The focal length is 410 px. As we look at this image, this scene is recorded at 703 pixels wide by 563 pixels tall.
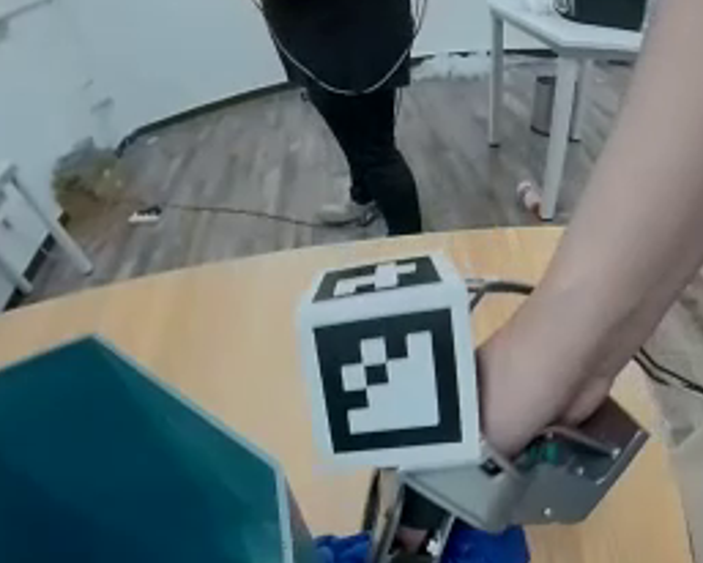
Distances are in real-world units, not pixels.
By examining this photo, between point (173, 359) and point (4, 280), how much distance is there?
2437mm

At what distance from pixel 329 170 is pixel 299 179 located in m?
0.180

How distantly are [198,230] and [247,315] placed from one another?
1.915 metres

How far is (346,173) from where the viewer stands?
246.8cm

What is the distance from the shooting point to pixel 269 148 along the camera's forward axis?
2.909 m

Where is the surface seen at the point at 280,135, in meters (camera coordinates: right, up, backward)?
(-0.490, 1.064, -3.049)

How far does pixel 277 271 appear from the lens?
2.023ft

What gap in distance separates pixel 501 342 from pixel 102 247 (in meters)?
2.773

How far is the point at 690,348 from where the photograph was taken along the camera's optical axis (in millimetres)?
1322

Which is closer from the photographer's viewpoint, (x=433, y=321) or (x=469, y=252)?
(x=433, y=321)

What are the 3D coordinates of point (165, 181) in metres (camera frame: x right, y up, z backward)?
(-1.291, 0.763, -2.889)

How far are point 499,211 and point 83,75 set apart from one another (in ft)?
11.476

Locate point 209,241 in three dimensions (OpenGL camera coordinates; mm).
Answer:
(-748, 234, -2200)

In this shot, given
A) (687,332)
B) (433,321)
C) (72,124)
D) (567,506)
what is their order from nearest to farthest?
(433,321) < (567,506) < (687,332) < (72,124)

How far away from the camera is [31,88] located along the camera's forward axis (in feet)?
8.502

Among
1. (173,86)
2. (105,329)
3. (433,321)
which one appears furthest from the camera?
(173,86)

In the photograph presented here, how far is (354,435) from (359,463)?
11mm

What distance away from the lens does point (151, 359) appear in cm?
52.7

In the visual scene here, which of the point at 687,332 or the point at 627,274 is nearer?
the point at 627,274

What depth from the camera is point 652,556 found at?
0.916 ft

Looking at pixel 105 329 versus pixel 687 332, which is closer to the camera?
pixel 105 329

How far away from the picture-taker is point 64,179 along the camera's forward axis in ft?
8.780

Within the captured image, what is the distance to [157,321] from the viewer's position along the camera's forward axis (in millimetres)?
583
